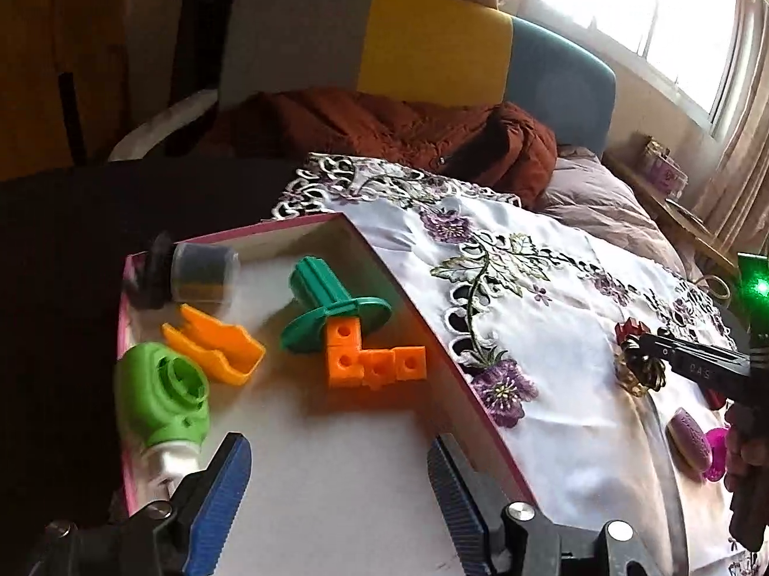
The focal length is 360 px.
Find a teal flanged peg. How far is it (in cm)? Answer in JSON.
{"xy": [318, 291], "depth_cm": 22.8}
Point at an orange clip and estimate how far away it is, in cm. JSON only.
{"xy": [223, 349], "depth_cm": 20.8}
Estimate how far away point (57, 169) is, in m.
0.423
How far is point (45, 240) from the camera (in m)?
0.304
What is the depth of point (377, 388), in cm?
21.8
